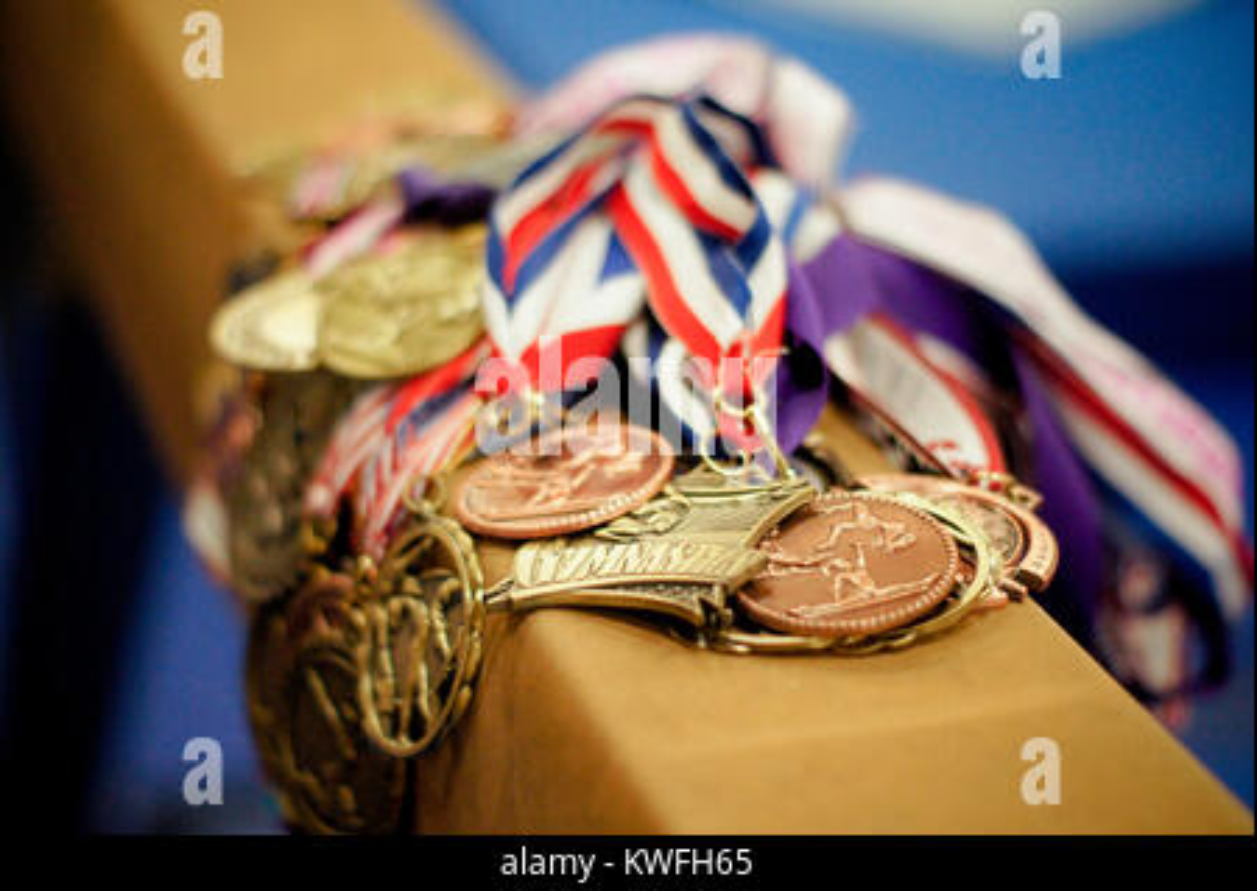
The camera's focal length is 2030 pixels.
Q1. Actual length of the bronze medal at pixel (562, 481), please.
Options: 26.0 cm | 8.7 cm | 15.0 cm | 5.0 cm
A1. 5.0 cm

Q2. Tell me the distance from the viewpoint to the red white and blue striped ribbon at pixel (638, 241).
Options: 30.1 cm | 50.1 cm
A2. 50.1 cm

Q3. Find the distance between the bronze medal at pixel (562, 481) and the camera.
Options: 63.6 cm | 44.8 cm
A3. 44.8 cm

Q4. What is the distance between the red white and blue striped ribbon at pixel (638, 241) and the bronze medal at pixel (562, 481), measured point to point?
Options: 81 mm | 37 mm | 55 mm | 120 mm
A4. 81 mm

